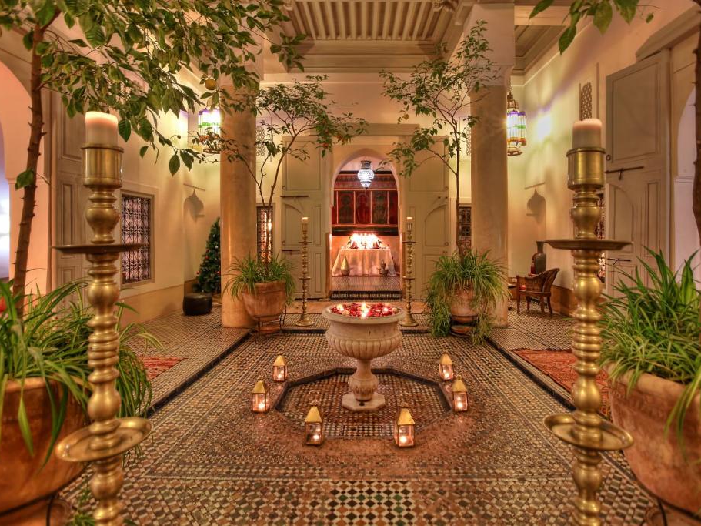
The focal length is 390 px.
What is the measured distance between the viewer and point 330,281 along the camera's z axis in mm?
8198

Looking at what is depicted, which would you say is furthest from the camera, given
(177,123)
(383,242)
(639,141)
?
(383,242)

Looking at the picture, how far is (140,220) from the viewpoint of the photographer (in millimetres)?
6047

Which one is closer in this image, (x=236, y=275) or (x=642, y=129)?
(x=642, y=129)

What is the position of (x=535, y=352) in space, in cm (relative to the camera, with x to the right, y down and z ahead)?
(193, 93, 403)

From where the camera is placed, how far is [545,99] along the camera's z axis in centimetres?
671

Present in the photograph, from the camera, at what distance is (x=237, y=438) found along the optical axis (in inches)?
93.7

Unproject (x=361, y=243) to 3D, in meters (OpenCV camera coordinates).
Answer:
(0.35, -0.62, 12.48)

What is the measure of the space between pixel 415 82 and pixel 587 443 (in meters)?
4.96

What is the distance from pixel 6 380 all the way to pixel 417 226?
24.0ft

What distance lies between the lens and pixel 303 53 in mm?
6878

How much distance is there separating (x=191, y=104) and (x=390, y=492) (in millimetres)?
1912

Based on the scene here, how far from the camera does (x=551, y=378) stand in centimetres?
325

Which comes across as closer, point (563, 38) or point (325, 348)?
point (563, 38)

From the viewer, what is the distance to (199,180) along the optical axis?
7.58 m

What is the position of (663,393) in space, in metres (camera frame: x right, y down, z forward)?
(0.88, 0.37, 1.09)

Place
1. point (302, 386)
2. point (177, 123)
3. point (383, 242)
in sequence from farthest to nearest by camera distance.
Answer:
point (383, 242)
point (177, 123)
point (302, 386)

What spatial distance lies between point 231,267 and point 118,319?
4342 millimetres

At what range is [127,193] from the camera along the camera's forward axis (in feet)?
18.4

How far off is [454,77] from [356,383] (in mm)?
3979

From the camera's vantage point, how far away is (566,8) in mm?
5319

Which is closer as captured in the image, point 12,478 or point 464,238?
point 12,478

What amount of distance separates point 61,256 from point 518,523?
466 centimetres
